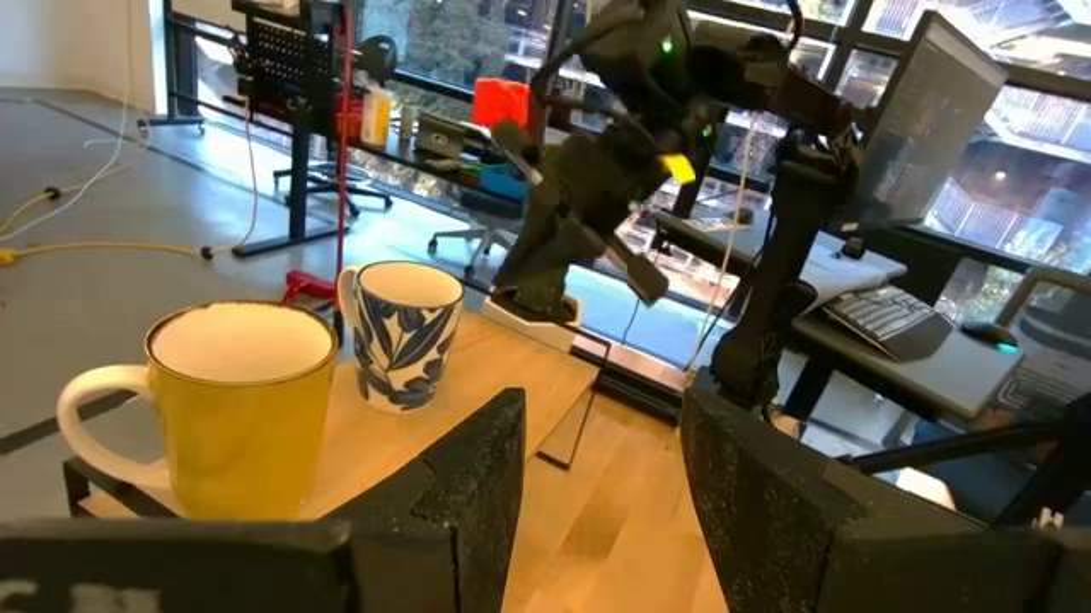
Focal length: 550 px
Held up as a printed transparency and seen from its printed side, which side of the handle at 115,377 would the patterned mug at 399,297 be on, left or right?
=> Right
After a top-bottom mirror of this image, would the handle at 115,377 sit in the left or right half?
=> Left
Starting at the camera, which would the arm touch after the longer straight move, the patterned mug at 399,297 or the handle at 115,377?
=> The patterned mug
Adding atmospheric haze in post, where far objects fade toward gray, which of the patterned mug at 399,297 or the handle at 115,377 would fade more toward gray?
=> The patterned mug
